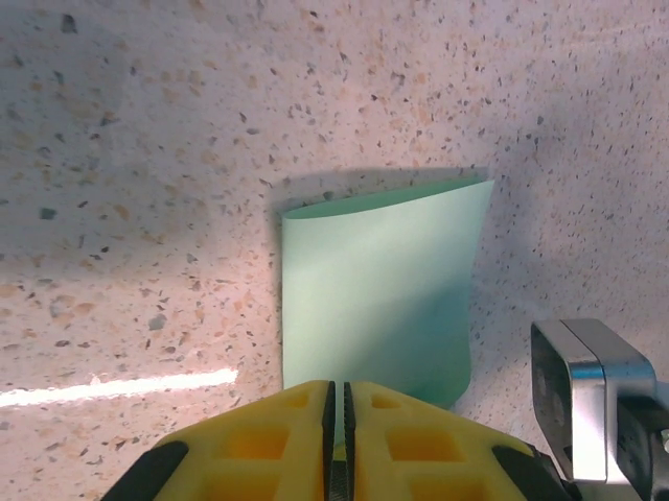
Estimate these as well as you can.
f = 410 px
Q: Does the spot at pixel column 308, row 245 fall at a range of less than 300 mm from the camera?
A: yes
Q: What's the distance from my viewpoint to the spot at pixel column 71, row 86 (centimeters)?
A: approx. 8.6 cm
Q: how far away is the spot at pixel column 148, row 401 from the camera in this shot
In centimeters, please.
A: approx. 11.9 cm
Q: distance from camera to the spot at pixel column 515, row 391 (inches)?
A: approx. 9.9 in
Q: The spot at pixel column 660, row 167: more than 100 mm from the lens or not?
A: yes
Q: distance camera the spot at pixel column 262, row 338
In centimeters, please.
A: approx. 13.4 cm
